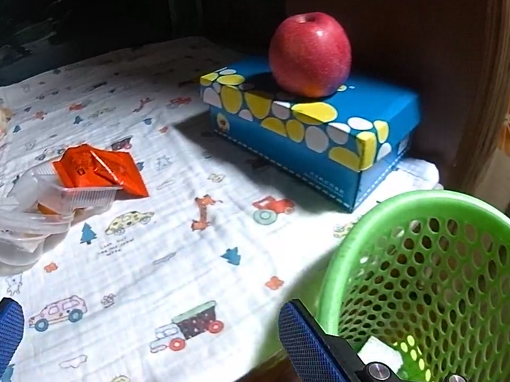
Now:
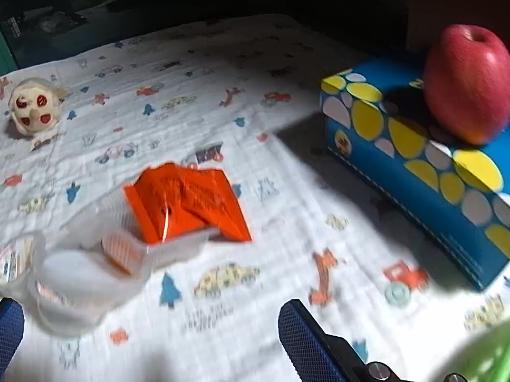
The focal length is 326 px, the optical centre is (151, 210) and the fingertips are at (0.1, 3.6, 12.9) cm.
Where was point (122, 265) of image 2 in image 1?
[50, 210]
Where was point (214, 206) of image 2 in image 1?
[118, 173]
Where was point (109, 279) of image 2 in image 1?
[42, 222]
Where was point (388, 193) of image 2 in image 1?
[260, 153]
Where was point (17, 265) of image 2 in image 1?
out of view
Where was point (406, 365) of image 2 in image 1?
[275, 263]
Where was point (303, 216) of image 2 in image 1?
[189, 176]
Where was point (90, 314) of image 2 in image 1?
[27, 244]
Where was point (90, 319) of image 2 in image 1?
[28, 249]
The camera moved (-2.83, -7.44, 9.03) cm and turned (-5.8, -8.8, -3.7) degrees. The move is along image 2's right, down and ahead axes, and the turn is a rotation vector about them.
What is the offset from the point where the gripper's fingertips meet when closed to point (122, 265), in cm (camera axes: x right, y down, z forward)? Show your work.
Match in image 1: (50, 210)
Lens distortion: small
With the camera's turn undone = (50, 210) rotated by (5.8, 8.8, 3.7) degrees = (104, 173)
Shift in y = 173 - 265 = -92 px
Pixels from centre = 173 - 210 = -37 px
Depth = (focal length · move down - pixels from centre · move ahead) / shift = (326 · (-7.44) - (-37) · 9.03) / (-92) = (-2425.44 - (-334.11)) / (-92) = -2091.33 / (-92) = 22.7 cm
Right of the camera = (x - centre x) · depth / focal length = (122 - 151) · 22.7 / 326 = -2.0 cm
Down from the camera = (y - centre y) · depth / focal length = (265 - 210) · 22.7 / 326 = 3.8 cm
From the fingertips = (right, down, depth) - fingertips = (-2.0, 3.8, 22.7) - (0.1, 3.6, 12.9) = (-2.1, 0.2, 9.8) cm
Between the fingers? no
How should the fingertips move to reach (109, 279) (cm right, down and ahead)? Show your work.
Match in image 1: (42, 222)
Lens distortion: small
With the camera's turn undone = (42, 222) rotated by (5.8, 8.8, 3.7) degrees = (96, 184)
Shift in y = 184 - 279 = -95 px
Pixels from centre = 184 - 210 = -26 px
Depth = (focal length · move down - pixels from centre · move ahead) / shift = (326 · (-7.44) - (-26) · 9.03) / (-95) = (-2425.44 - (-234.78)) / (-95) = -2190.66 / (-95) = 23.1 cm
Right of the camera = (x - centre x) · depth / focal length = (109 - 151) · 23.1 / 326 = -3.0 cm
Down from the camera = (y - centre y) · depth / focal length = (279 - 210) · 23.1 / 326 = 4.9 cm
From the fingertips = (right, down, depth) - fingertips = (-3.0, 4.9, 23.1) - (0.1, 3.6, 12.9) = (-3.1, 1.3, 10.2) cm
Between the fingers? no
